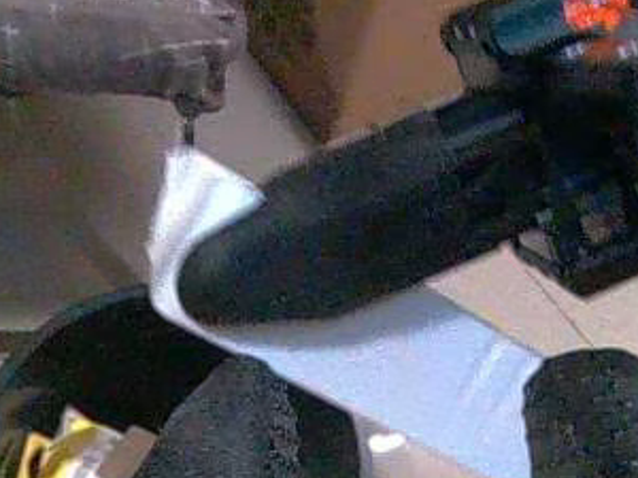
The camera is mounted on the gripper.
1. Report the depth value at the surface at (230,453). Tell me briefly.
The camera is 0.076 m from the surface at (230,453).
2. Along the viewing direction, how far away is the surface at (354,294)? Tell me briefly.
I'd say 0.162 m.
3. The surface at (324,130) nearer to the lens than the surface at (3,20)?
Nope
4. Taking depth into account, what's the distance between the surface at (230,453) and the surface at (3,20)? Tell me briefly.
The distance is about 0.432 m.
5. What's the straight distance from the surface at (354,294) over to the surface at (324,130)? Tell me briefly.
Around 0.806 m.
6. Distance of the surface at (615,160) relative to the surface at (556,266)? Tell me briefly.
I get 0.025 m.
